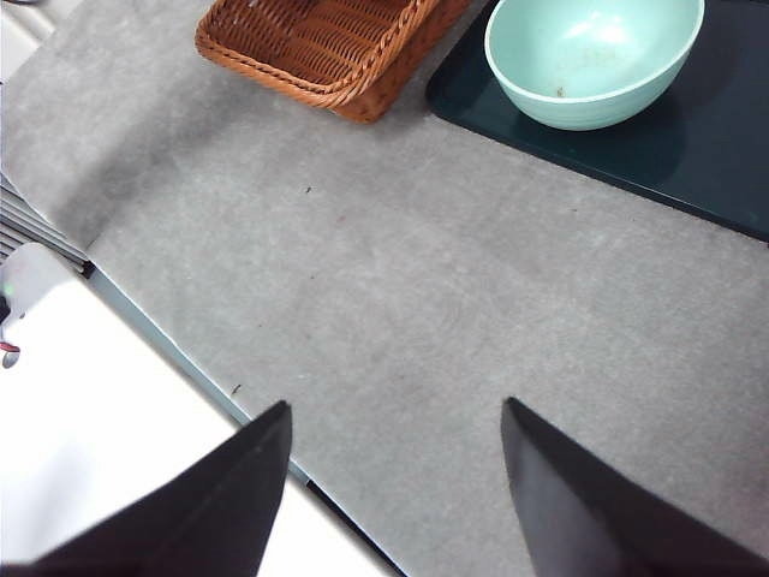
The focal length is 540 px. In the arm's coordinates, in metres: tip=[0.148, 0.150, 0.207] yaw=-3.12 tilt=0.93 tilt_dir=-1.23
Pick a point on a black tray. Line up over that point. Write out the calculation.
Black tray: pixel (692, 153)
Going straight down, the gripper lands at: (532, 508)
Error right in the picture ≈ 0.114 m
Error up in the picture ≈ 0.191 m
Picture right, in the arm's axes = (cos(yaw), sin(yaw)) = (cos(-3.12), sin(-3.12)) = (-1.000, -0.022)
Picture up, in the arm's axes = (-sin(yaw), cos(yaw)) = (0.022, -1.000)
Move = error right × picture right + error up × picture up = 0.114 × (-1.000, -0.022) + 0.191 × (0.022, -1.000) = (-0.110, -0.194) m
Goal = tip + move = (0.148, 0.150) + (-0.110, -0.194) = (0.038, -0.044) m
Length of the move = √((-0.110)² + (-0.194)²) = 0.223 m
Lined up already (within 0.02 m)? 0.223 ≥ 0.02, so no
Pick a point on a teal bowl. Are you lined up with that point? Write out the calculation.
Teal bowl: pixel (580, 65)
Going straight down, the gripper lands at: (532, 508)
Error right in the picture ≈ 0.065 m
Error up in the picture ≈ 0.277 m
Picture right, in the arm's axes = (cos(yaw), sin(yaw)) = (cos(-3.12), sin(-3.12)) = (-1.000, -0.022)
Picture up, in the arm's axes = (-sin(yaw), cos(yaw)) = (0.022, -1.000)
Move = error right × picture right + error up × picture up = 0.065 × (-1.000, -0.022) + 0.277 × (0.022, -1.000) = (-0.059, -0.278) m
Goal = tip + move = (0.148, 0.150) + (-0.059, -0.278) = (0.089, -0.128) m
Length of the move = √((-0.059)² + (-0.278)²) = 0.284 m
Lined up (within 0.02 m)? 0.284 ≥ 0.02, so no
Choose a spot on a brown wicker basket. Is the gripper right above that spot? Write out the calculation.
Brown wicker basket: pixel (343, 57)
Going straight down, the gripper lands at: (532, 508)
Error right in the picture ≈ -0.113 m
Error up in the picture ≈ 0.352 m
Picture right, in the arm's axes = (cos(yaw), sin(yaw)) = (cos(-3.12), sin(-3.12)) = (-1.000, -0.022)
Picture up, in the arm's axes = (-sin(yaw), cos(yaw)) = (0.022, -1.000)
Move = error right × picture right + error up × picture up = -0.113 × (-1.000, -0.022) + 0.352 × (0.022, -1.000) = (0.121, -0.350) m
Goal = tip + move = (0.148, 0.150) + (0.121, -0.350) = (0.269, -0.200) m
Length of the move = √(0.121² + (-0.350)²) = 0.370 m
Lined up (within 0.02 m)? 0.370 ≥ 0.02, so no
